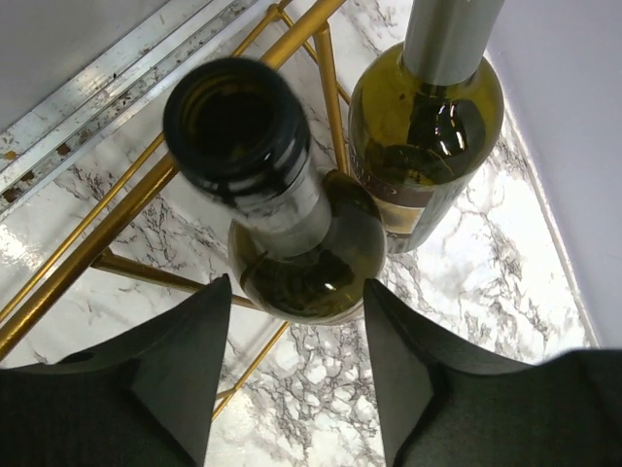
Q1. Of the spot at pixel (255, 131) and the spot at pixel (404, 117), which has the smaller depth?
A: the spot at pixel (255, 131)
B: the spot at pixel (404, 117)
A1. A

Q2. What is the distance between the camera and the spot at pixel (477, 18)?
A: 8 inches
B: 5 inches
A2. B

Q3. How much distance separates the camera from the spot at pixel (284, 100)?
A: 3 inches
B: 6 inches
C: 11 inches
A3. A

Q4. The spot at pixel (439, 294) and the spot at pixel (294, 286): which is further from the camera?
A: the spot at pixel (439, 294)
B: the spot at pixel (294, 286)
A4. A

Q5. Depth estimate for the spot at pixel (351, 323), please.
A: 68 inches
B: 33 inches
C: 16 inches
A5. C

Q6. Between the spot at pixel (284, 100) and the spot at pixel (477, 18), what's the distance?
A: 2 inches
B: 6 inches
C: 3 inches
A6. C

